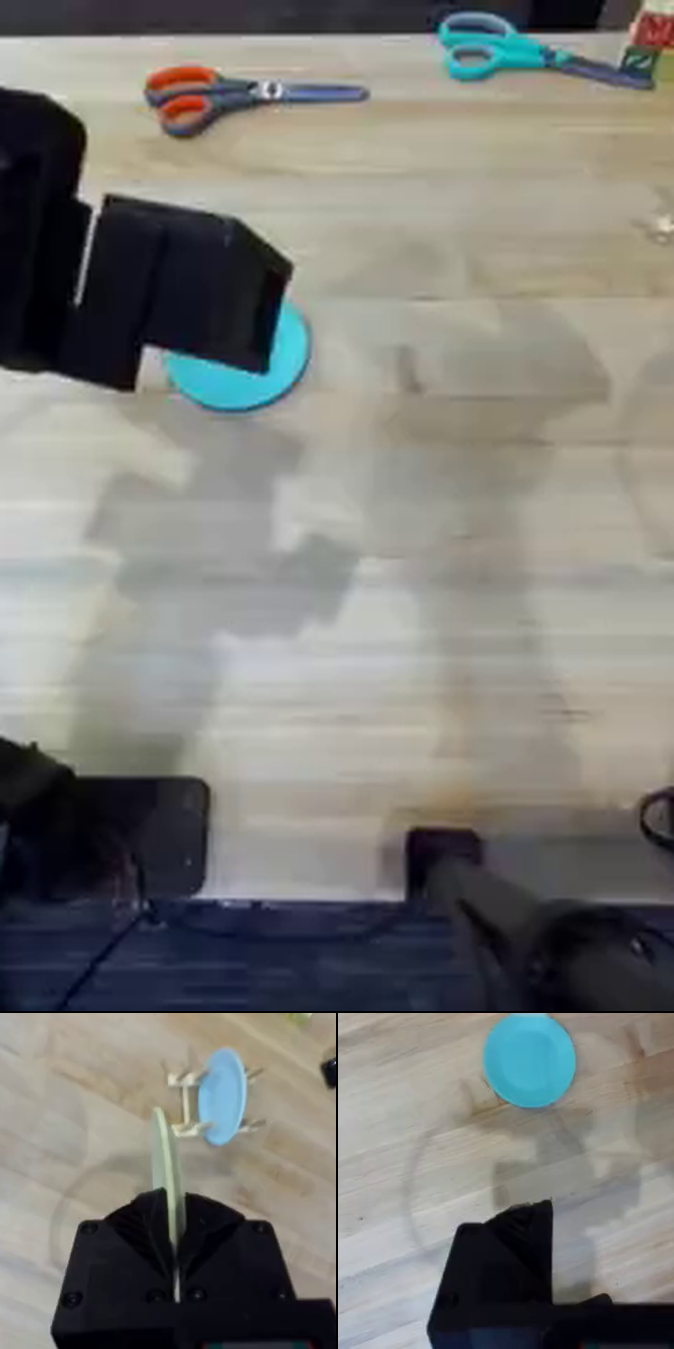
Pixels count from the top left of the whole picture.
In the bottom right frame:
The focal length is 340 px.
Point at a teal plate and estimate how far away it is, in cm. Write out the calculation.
Pixel: (529, 1060)
Endpoints: (482, 1060), (575, 1060)
Apparent span = 575 - 482 = 93 px
Real span ≈ 11.5 cm
Distance = focal length × real span / apparent span = 340 × 11.5 / 93 = 42.0 cm
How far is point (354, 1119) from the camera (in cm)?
41.6
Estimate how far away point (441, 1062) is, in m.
0.42
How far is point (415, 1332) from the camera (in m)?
0.46
